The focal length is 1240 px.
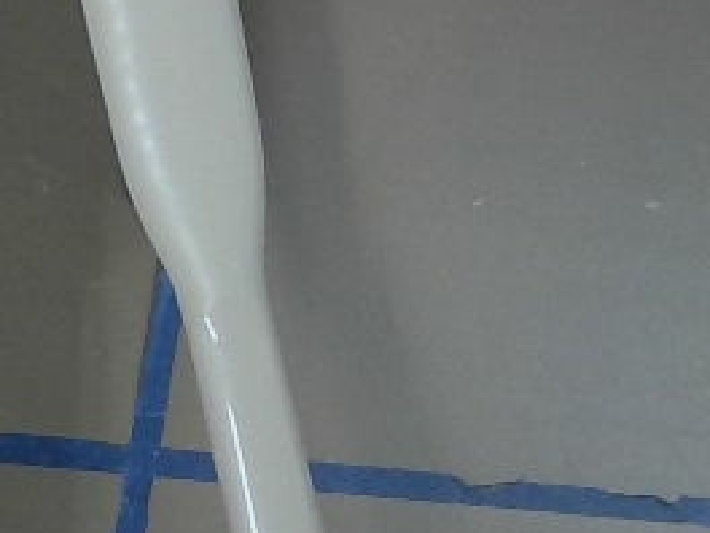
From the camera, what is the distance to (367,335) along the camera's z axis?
0.399 m

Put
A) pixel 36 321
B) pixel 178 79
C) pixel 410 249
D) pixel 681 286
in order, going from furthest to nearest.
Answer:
pixel 681 286 → pixel 410 249 → pixel 36 321 → pixel 178 79

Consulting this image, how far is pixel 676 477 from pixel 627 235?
0.089 metres

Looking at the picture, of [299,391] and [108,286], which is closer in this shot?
[108,286]

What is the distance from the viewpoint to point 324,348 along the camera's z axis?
396 mm

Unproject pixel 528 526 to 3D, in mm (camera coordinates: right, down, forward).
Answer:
(56, 85, 436)

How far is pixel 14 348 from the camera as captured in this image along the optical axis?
0.367m

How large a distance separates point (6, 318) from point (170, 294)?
0.163 ft

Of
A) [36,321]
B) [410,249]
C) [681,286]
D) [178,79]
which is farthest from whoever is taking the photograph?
[681,286]

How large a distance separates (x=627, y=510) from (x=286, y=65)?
0.195 meters

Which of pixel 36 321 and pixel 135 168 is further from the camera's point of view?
pixel 36 321

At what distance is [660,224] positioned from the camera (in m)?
0.419

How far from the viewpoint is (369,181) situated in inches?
15.16

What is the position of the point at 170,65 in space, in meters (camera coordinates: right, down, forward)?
(-0.046, -0.050, 0.305)

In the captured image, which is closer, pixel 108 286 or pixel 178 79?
pixel 178 79

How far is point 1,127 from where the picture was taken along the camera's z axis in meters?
0.347

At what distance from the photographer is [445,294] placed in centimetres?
40.3

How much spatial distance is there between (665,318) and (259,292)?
0.164 meters

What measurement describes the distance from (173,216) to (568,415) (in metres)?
0.173

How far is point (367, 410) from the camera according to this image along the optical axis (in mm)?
406

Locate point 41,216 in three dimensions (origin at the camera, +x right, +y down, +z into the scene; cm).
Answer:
(-9.2, -1.4, 35.8)

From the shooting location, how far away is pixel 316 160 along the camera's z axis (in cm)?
37.8

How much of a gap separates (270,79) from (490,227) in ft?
0.285
